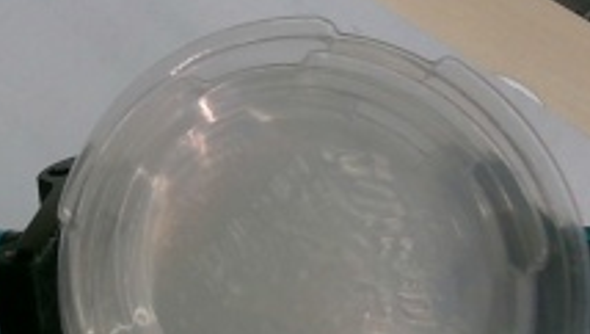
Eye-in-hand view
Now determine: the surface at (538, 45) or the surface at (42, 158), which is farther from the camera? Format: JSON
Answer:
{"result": "surface at (538, 45)"}
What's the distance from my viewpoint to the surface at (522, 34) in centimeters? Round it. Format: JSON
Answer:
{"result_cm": 32}
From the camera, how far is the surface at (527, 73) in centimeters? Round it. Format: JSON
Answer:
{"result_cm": 31}
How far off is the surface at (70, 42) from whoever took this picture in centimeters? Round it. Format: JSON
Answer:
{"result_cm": 27}
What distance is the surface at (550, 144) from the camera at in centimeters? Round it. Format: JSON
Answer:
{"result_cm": 28}
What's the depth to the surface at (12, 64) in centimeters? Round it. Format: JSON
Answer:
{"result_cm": 26}
